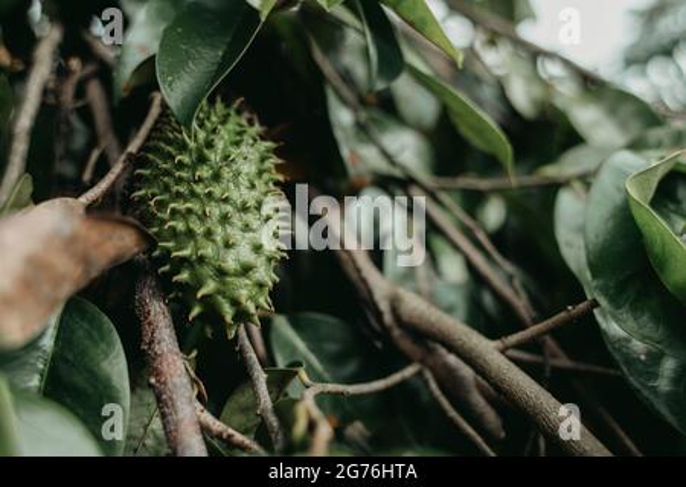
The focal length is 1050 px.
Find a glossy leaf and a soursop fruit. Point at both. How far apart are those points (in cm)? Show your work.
Glossy leaf: pixel (470, 119), depth ≈ 80.2 cm
Soursop fruit: pixel (211, 212), depth ≈ 63.2 cm
Gap in the image plane ≈ 19.3 cm
Depth gap = 80.2 − 63.2 = 17.0 cm
Total distance = √(gap in the image plane² + depth gap²) = √(19.3² + 17.0²) = 25.7 cm
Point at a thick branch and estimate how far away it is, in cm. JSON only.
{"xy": [168, 369], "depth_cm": 57.1}
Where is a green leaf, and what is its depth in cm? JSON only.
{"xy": [330, 359], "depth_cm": 75.5}
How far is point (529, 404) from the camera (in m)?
0.63
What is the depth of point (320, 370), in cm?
74.3
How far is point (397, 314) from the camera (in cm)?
75.6
